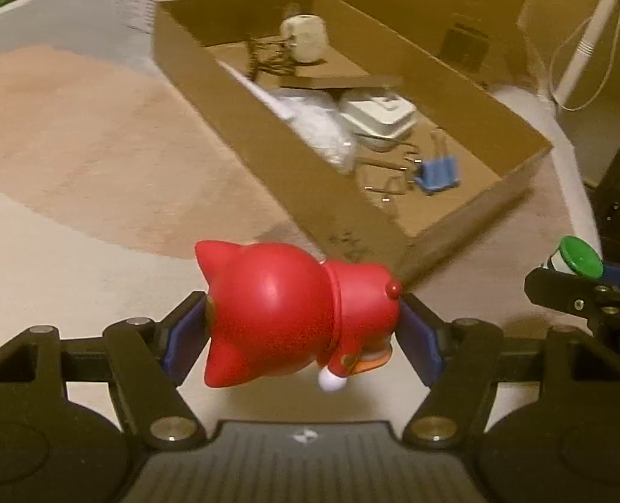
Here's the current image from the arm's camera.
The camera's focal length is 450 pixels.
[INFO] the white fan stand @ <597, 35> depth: 28.5 in
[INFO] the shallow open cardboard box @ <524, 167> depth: 12.3 in
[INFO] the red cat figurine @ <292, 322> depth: 4.9 in
